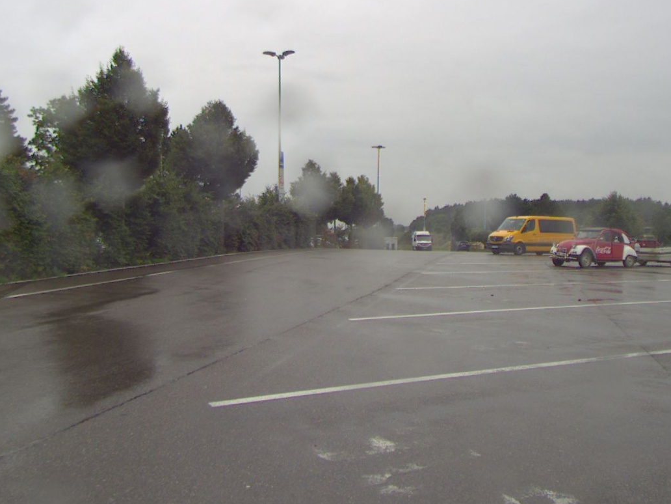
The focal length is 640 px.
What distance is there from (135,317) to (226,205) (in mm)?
19354

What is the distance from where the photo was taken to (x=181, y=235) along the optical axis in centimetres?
2286

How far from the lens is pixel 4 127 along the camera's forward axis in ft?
181

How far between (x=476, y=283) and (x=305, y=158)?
87.9 feet

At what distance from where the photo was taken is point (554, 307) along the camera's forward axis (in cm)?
1185

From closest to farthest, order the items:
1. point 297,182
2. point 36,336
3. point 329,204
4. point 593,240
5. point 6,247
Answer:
point 6,247, point 36,336, point 593,240, point 297,182, point 329,204

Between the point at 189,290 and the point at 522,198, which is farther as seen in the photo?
the point at 522,198

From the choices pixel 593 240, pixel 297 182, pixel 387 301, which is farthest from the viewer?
pixel 297 182

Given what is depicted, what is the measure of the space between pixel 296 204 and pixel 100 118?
60.2 ft

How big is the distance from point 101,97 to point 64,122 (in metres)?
1.56

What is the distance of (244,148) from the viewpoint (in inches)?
1039

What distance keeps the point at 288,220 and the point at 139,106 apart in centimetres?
1590

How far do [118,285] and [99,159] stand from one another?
371cm

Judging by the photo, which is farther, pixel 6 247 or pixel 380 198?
pixel 380 198

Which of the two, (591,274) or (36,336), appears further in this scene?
(591,274)

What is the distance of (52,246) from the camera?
15.9m

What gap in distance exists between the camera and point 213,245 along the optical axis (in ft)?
82.9

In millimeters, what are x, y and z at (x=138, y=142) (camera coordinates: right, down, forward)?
(-6081, -3251, 19273)

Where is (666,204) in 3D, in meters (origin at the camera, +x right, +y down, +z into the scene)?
(39.34, -5.63, 79.28)

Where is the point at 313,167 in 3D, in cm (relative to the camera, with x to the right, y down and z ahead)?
(-145, -524, 4093)

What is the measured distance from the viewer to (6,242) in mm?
14240

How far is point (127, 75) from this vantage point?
63.6 feet

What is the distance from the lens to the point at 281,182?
35798 mm
